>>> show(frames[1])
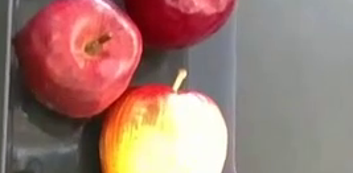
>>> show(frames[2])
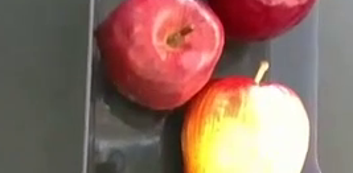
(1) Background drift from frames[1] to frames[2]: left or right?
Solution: Right.
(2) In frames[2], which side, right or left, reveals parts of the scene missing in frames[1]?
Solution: Left.
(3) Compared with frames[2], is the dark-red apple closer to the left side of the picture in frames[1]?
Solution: Yes.
